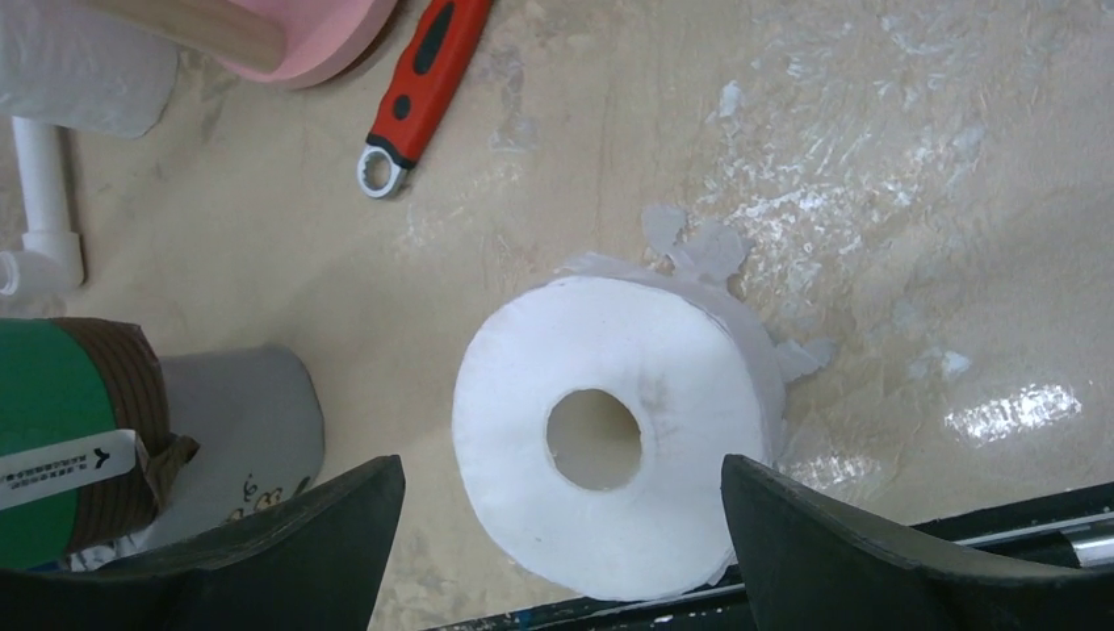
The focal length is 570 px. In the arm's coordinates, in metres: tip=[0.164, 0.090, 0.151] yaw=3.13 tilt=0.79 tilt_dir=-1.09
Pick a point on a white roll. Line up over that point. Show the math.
White roll: at (624, 368)
Going straight down, the gripper lands at: (625, 420)
Offset right in the image ~ 0.003 m
Offset up in the image ~ 0.019 m
Image right, in the arm's axes = (cos(yaw), sin(yaw)) = (cos(3.13), sin(3.13)) = (-1.000, 0.012)
Image up, in the arm's axes = (-sin(yaw), cos(yaw)) = (-0.012, -1.000)
Move = offset right * image right + offset up * image up = 0.003 * (-1.000, 0.012) + 0.019 * (-0.012, -1.000) = (-0.003, -0.019) m
New position = tip + move = (0.164, 0.090) + (-0.003, -0.019) = (0.161, 0.071) m
Distance to move = sqrt((-0.003)**2 + (-0.019)**2) = 0.019 m
Lined up to begin with (within 0.02 m)? 0.019 < 0.02, so yes
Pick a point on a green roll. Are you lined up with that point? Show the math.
Green roll: at (55, 408)
Going straight down, the gripper lands at: (625, 420)
Offset right in the image ~ -0.215 m
Offset up in the image ~ -0.001 m
Image right, in the arm's axes = (cos(yaw), sin(yaw)) = (cos(3.13), sin(3.13)) = (-1.000, 0.012)
Image up, in the arm's axes = (-sin(yaw), cos(yaw)) = (-0.012, -1.000)
Move = offset right * image right + offset up * image up = -0.215 * (-1.000, 0.012) + (-0.001) * (-0.012, -1.000) = (0.215, -0.002) m
New position = tip + move = (0.164, 0.090) + (0.215, -0.002) = (0.379, 0.088) m
Distance to move = sqrt(0.215**2 + (-0.002)**2) = 0.215 m
Lined up (within 0.02 m)? 0.215 >= 0.02, so no
